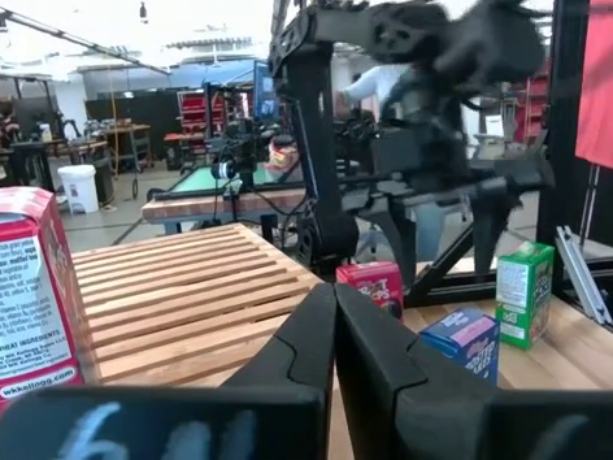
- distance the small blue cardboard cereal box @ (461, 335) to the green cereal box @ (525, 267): 0.208 m
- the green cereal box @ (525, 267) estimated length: 0.133 m
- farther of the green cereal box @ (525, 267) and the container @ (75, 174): The container
